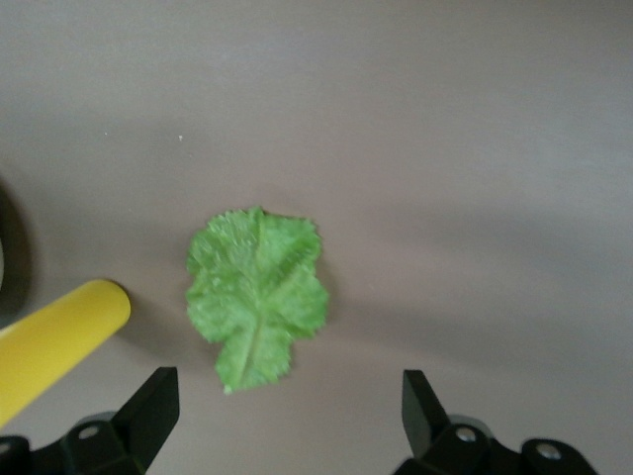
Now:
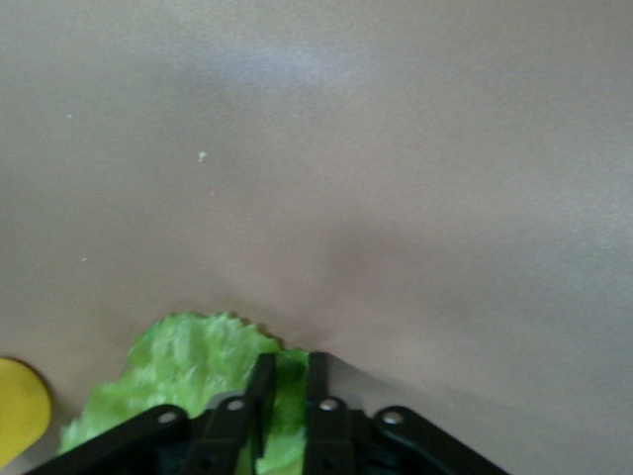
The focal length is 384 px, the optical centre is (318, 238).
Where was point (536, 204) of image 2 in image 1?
[348, 102]
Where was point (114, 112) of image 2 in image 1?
[131, 109]
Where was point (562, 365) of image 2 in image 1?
[385, 179]
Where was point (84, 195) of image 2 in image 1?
[125, 159]
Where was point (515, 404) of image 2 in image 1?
[371, 206]
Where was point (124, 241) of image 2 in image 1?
[152, 179]
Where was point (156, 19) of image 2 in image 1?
[142, 56]
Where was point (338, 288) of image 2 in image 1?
[269, 171]
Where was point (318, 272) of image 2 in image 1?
[257, 165]
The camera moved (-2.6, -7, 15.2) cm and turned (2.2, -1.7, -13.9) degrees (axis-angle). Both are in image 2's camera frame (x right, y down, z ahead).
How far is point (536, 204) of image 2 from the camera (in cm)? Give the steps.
In image 1: (348, 102)
Lens distortion: small
Without the rotation = (348, 102) rotated by (-2.2, 1.7, 13.9) degrees = (389, 130)
Shift in x = 389 − 536 = -147 px
Pixels from centre = 389 − 318 = 71 px
Depth = (focal length × move right − pixels from centre × move ahead) / shift = (384 × (-2.6) − 71 × 15.2) / (-147) = (-998.4 − 1079.2) / (-147) = -2077.6 / (-147) = 14.1 cm
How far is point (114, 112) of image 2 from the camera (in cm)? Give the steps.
In image 1: (131, 109)
Lens distortion: small
Without the rotation = (131, 109) rotated by (-2.2, 1.7, 13.9) degrees = (181, 88)
Shift in x = 181 − 114 = 67 px
Pixels from centre = 181 − 318 = -137 px
Depth = (focal length × move right − pixels from centre × move ahead) / shift = (384 × (-2.6) − (-137) × 15.2) / 67 = (-998.4 − (-2082.4)) / 67 = 1084 / 67 = 16.2 cm
